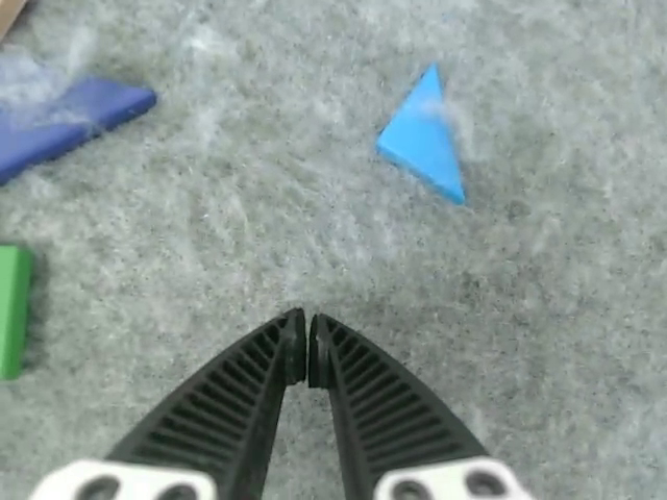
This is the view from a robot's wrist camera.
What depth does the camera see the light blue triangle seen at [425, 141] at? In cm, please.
Around 16.0cm.
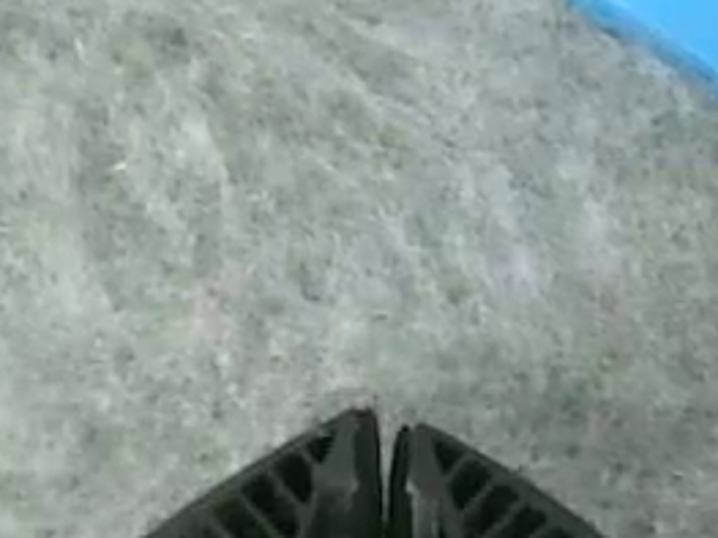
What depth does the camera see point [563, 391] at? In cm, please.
Around 15.3cm.
